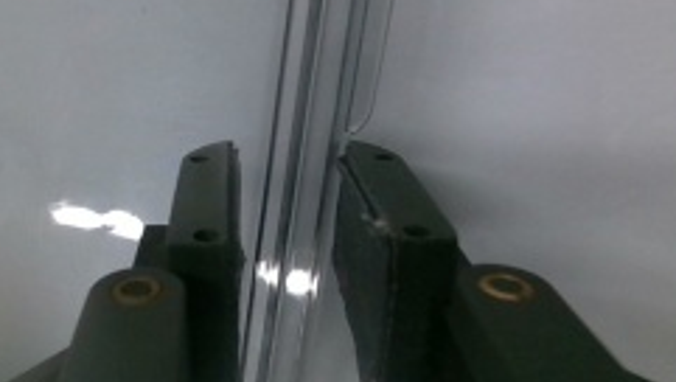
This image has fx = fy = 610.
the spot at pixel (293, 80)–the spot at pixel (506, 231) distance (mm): 40
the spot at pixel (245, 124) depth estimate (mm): 105
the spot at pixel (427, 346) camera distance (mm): 79
